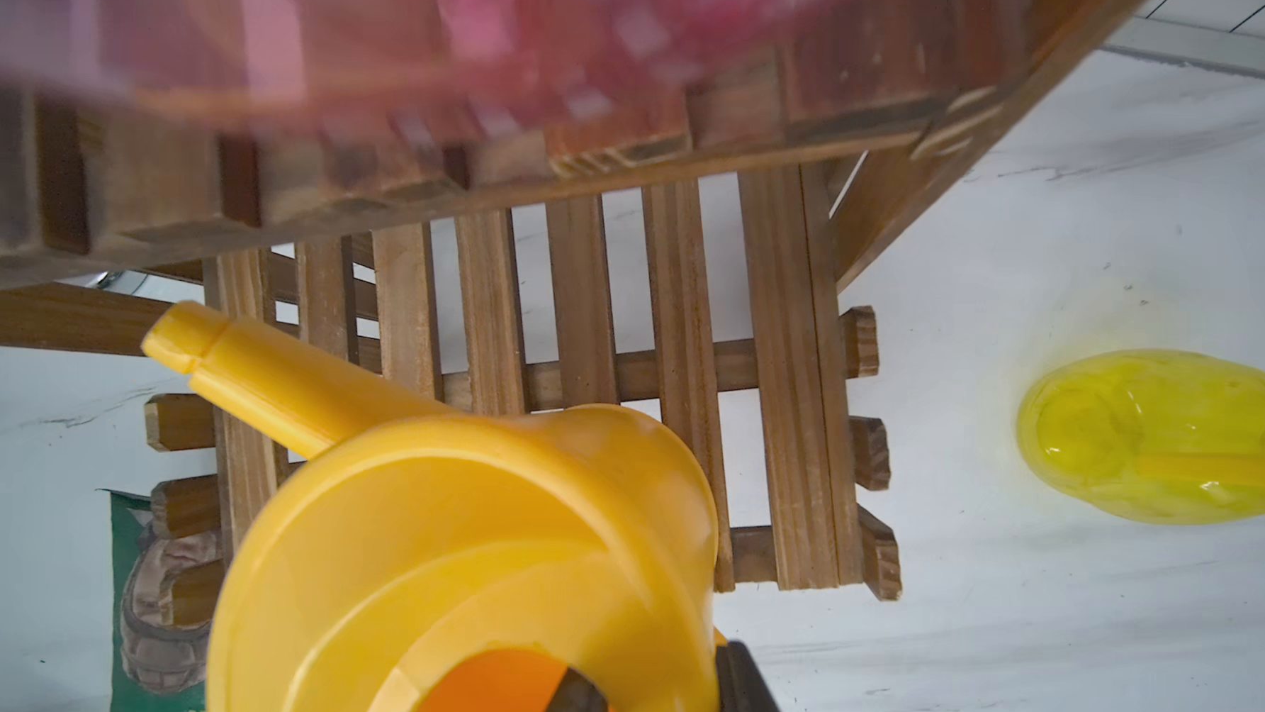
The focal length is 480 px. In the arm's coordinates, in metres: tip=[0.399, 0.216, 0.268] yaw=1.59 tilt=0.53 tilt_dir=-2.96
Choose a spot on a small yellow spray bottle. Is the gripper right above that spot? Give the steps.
Small yellow spray bottle: at (1169, 436)
Spot straight below the gripper: (663, 668)
Error right in the picture: about 0.222 m
Error up in the picture: about 0.043 m
Picture right, in the arm's axes = (cos(yaw), sin(yaw)) = (cos(1.59), sin(1.59)) = (-0.019, 1.000)
Picture up, in the arm's axes = (-sin(yaw), cos(yaw)) = (-1.000, -0.019)
Move = error right * picture right + error up * picture up = 0.222 * (-0.019, 1.000) + 0.043 * (-1.000, -0.019) = (-0.047, 0.221) m
Goal = tip + move = (0.399, 0.216) + (-0.047, 0.221) = (0.352, 0.437) m
Distance to move = sqrt((-0.047)^2 + 0.221^2) = 0.226 m
Lined up (within 0.02 m)? 0.226 >= 0.02, so no
